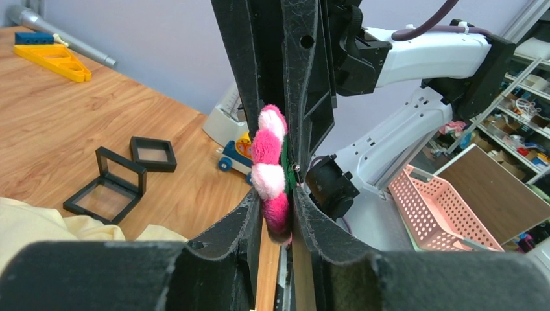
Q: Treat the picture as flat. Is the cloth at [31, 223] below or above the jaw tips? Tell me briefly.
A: The cloth at [31, 223] appears below the jaw tips in the picture.
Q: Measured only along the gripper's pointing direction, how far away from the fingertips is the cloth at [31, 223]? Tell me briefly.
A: Approx. 2.4 cm.
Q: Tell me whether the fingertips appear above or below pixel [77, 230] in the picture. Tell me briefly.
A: The fingertips appear above pixel [77, 230] in the picture.
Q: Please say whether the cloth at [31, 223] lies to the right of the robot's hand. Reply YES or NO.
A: NO
